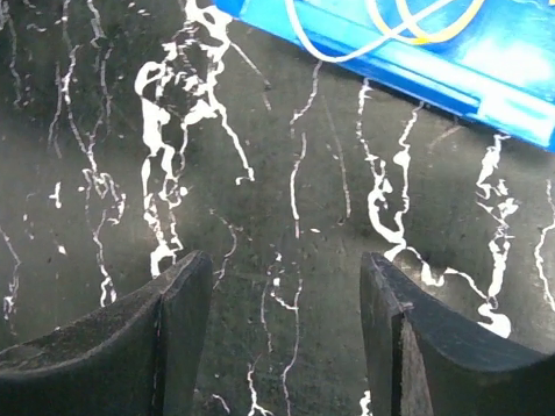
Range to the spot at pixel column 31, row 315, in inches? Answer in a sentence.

The spot at pixel column 31, row 315 appears at a camera distance of 13.5 inches.

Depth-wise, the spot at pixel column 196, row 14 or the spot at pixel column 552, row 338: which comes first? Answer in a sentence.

Of the spot at pixel column 196, row 14 and the spot at pixel column 552, row 338, the camera is closer to the spot at pixel column 552, row 338.

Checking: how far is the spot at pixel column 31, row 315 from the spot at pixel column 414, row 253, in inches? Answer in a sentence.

The real-world distance between the spot at pixel column 31, row 315 and the spot at pixel column 414, row 253 is approximately 10.0 inches.

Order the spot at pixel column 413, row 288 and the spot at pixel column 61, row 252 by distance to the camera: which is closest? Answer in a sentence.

Of the two, the spot at pixel column 413, row 288 and the spot at pixel column 61, row 252, the one nearest the camera is the spot at pixel column 413, row 288.

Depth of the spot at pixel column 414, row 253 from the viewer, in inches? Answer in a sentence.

From the look of it, the spot at pixel column 414, row 253 is 9.6 inches from the camera.

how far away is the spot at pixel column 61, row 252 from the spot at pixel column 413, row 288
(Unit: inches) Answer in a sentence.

Taking depth into account, the spot at pixel column 413, row 288 and the spot at pixel column 61, row 252 are 10.8 inches apart.

